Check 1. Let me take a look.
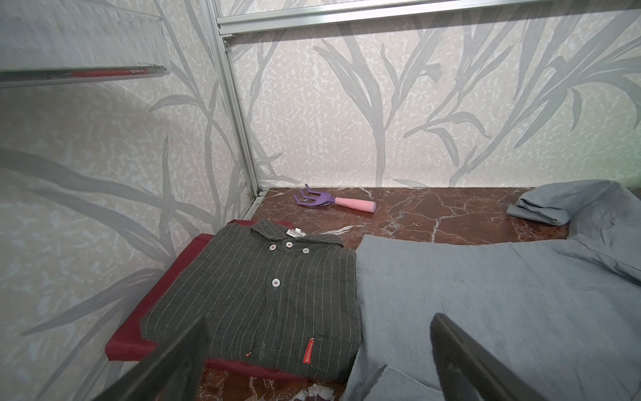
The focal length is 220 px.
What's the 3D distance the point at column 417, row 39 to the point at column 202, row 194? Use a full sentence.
The straight-line distance between the point at column 417, row 39 and the point at column 202, row 194 is 58.2 cm.
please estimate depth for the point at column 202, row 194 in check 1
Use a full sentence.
Measured from the camera, the point at column 202, row 194 in check 1 is 51.2 cm away.
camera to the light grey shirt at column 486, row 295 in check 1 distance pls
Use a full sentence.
Along the camera's viewing axis, the light grey shirt at column 486, row 295 in check 1 is 35.0 cm out.
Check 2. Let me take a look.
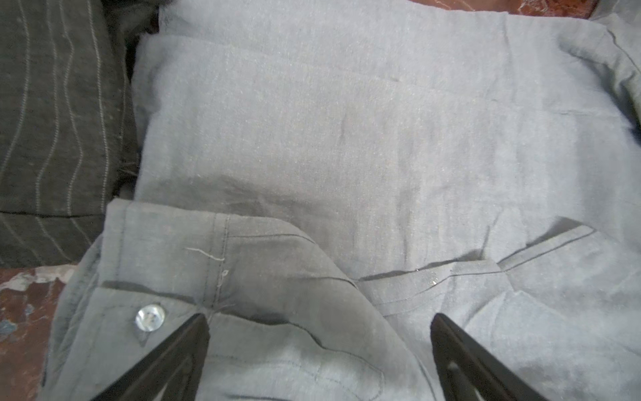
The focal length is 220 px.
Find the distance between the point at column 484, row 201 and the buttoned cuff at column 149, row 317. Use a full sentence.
distance from the point at column 484, row 201 to the buttoned cuff at column 149, row 317 is roughly 23.8 cm
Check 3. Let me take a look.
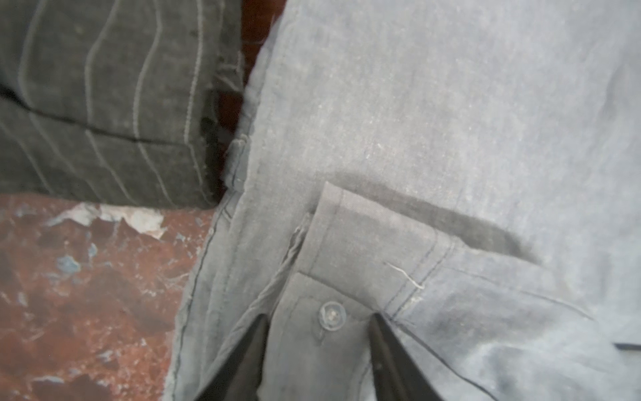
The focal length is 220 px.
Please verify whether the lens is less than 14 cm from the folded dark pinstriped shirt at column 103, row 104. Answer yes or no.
yes
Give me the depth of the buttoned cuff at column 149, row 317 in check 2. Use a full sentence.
In camera coordinates, the buttoned cuff at column 149, row 317 in check 2 has a depth of 10.4 cm.
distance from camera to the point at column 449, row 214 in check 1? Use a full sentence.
The point at column 449, row 214 in check 1 has a depth from the camera of 52.0 cm.
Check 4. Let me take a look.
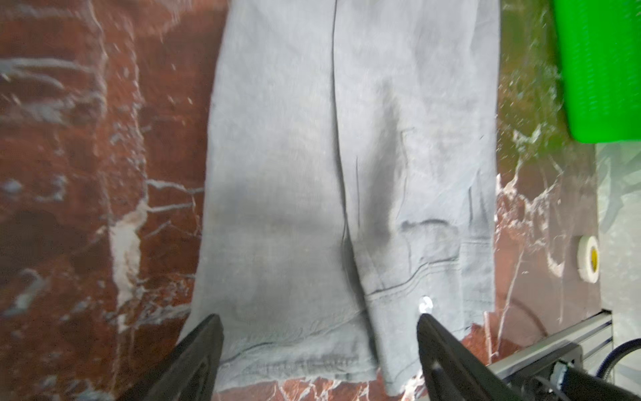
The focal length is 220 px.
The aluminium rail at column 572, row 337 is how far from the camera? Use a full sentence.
Measured from the camera, the aluminium rail at column 572, row 337 is 33.9 cm away.
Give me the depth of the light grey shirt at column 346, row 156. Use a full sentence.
Measured from the camera, the light grey shirt at column 346, row 156 is 14.4 cm away.
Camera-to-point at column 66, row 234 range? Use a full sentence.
The distance between the lens and the point at column 66, row 234 is 9.2 cm.
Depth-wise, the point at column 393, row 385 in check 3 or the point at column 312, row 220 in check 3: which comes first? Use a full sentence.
Of the two, the point at column 393, row 385 in check 3 and the point at column 312, row 220 in check 3, the one nearest the camera is the point at column 393, row 385 in check 3.
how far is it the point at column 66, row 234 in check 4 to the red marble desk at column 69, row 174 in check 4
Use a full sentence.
The 3D distance between the point at column 66, row 234 in check 4 and the red marble desk at column 69, row 174 in check 4 comes to 2.3 cm.
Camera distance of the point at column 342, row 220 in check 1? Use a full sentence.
The distance from the camera to the point at column 342, row 220 in check 1 is 53.3 cm.
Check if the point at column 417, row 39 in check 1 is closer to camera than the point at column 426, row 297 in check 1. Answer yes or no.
no
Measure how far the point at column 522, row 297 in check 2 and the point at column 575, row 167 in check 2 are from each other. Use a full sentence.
The real-world distance between the point at column 522, row 297 in check 2 and the point at column 575, row 167 in check 2 is approximately 13.7 cm.
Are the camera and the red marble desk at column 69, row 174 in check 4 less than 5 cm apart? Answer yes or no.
no
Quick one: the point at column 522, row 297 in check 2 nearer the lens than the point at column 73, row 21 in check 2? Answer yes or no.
no
